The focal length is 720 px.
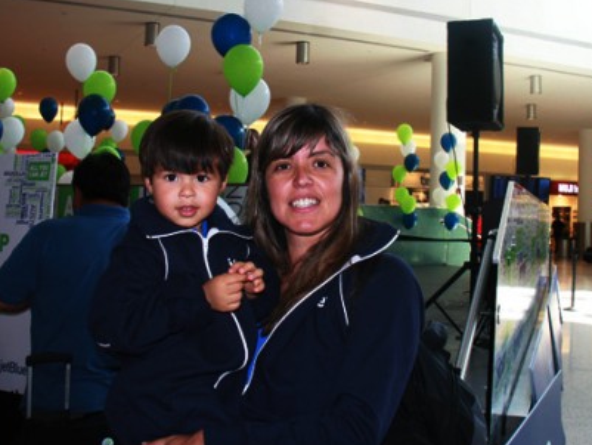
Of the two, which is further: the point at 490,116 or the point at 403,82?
the point at 403,82

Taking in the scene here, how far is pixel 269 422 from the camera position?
3.54 feet

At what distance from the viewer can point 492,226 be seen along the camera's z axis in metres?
3.54

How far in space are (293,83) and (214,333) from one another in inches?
516

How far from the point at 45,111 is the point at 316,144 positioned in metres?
6.90

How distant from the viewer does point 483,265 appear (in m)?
2.17

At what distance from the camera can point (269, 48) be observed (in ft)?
35.2

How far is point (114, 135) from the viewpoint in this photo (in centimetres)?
679

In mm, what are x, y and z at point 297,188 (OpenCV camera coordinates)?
(2, -57, 1195)

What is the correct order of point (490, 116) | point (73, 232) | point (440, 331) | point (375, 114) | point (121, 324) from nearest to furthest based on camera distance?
point (121, 324) < point (440, 331) < point (73, 232) < point (490, 116) < point (375, 114)

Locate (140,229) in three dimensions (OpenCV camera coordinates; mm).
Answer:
(-272, 13, 1258)

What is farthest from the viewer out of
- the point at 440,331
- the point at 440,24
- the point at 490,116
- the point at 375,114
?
the point at 375,114

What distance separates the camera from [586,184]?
1890 centimetres

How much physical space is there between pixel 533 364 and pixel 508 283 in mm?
465

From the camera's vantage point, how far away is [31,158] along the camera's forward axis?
291cm

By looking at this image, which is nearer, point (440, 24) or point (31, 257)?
point (31, 257)

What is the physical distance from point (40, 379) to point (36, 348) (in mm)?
139

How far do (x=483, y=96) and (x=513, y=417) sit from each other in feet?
10.9

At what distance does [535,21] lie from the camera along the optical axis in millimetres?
10548

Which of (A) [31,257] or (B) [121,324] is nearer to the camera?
(B) [121,324]

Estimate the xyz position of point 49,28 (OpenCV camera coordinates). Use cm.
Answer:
(-344, -270, 990)

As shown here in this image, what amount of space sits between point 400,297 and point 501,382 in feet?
3.46

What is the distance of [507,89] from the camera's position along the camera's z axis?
44.4ft
